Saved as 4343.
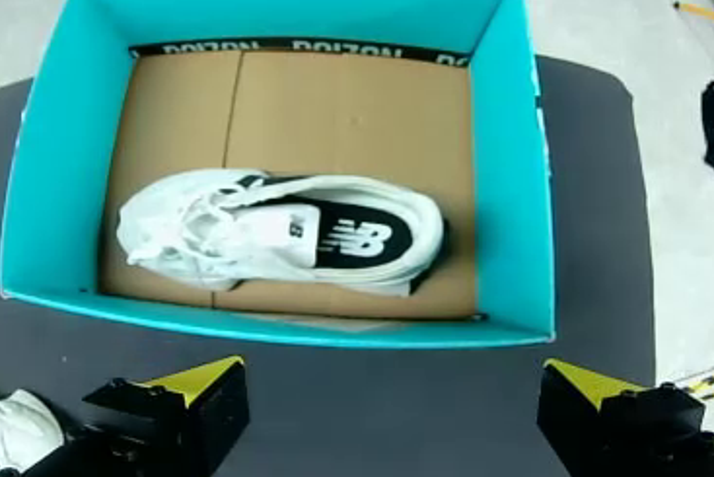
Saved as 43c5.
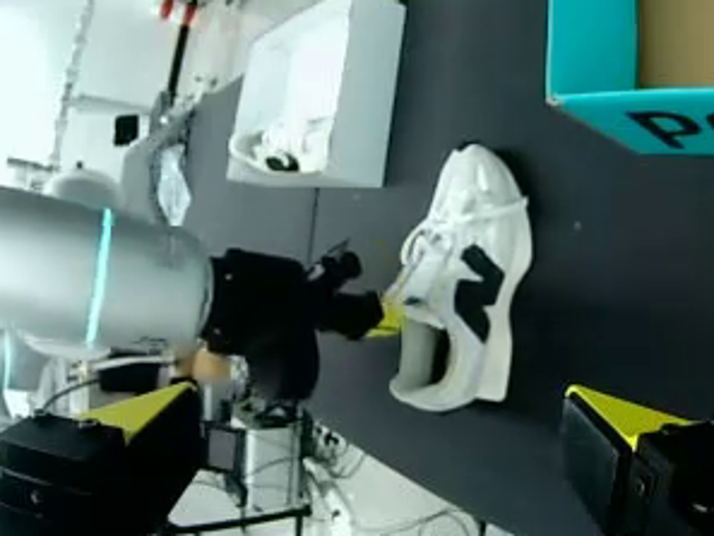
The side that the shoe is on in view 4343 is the left.
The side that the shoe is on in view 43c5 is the right.
